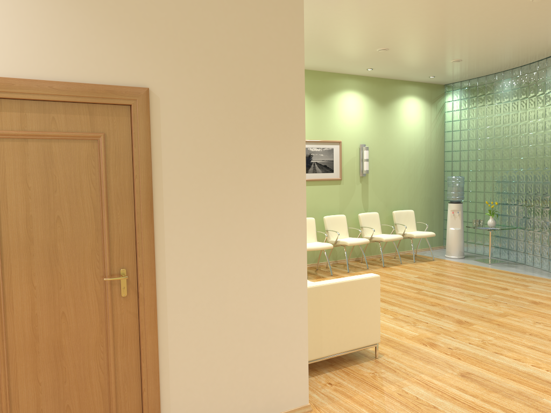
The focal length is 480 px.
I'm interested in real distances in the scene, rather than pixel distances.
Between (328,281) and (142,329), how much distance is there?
1.73m

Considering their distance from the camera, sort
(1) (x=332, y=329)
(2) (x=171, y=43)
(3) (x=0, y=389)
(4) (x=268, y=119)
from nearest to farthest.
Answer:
(3) (x=0, y=389) < (2) (x=171, y=43) < (4) (x=268, y=119) < (1) (x=332, y=329)

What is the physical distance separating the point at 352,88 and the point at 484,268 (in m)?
3.79

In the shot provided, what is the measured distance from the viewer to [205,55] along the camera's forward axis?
9.11ft

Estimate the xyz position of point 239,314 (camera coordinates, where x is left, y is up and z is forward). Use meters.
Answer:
(0.23, -0.68, 2.98)

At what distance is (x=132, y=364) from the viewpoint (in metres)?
2.67

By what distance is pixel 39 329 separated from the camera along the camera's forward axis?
95.3 inches

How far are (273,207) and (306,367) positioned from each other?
3.72ft

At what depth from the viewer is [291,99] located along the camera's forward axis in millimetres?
3091

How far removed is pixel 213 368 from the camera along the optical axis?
2.91 m

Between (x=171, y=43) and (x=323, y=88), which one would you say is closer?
(x=171, y=43)

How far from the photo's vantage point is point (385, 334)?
479 centimetres

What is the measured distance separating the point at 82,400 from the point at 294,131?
200cm

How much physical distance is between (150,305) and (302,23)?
6.53ft

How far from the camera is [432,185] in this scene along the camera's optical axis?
965cm

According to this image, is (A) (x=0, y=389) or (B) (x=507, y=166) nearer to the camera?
(A) (x=0, y=389)

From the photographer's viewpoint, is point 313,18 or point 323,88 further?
point 323,88

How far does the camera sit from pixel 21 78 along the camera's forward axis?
2313 millimetres

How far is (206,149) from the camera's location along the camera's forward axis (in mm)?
2814

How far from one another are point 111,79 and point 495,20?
477 cm

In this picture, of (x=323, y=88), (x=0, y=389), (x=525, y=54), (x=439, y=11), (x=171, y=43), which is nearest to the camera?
(x=0, y=389)

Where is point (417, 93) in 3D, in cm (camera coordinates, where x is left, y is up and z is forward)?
(-276, 220, 931)

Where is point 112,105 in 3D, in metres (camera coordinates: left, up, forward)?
(0.87, 0.54, 2.54)
